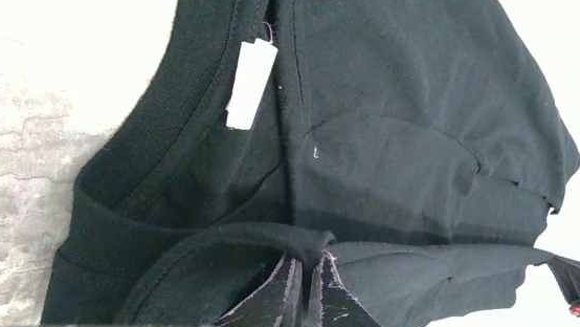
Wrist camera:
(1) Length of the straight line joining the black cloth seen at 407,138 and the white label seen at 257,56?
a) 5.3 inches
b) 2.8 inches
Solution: a) 5.3 inches
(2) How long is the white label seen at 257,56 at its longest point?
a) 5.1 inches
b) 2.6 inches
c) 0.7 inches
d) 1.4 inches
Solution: d) 1.4 inches
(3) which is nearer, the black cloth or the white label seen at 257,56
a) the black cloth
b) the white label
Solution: b) the white label
